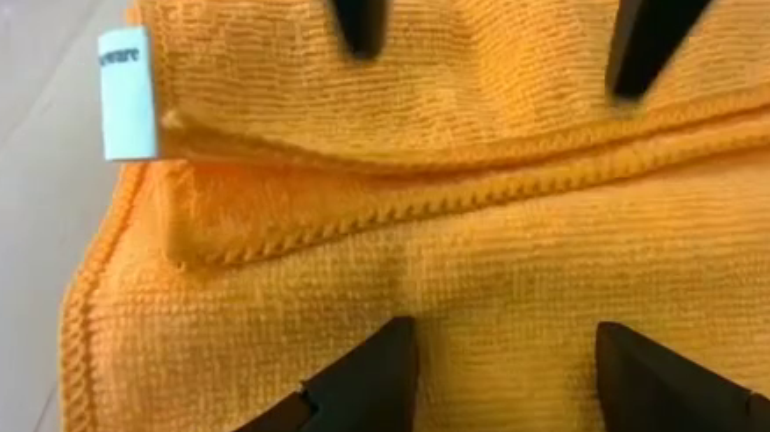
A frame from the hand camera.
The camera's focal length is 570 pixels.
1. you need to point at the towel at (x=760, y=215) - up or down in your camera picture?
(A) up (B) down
(A) up
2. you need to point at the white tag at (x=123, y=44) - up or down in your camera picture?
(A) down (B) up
(B) up
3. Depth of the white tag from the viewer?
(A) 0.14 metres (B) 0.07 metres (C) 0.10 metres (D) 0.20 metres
(C) 0.10 metres
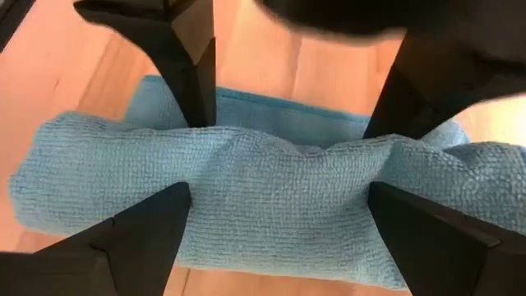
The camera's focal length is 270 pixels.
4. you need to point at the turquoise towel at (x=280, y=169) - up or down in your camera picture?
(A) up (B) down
(A) up
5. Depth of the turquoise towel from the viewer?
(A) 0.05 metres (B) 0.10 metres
(B) 0.10 metres
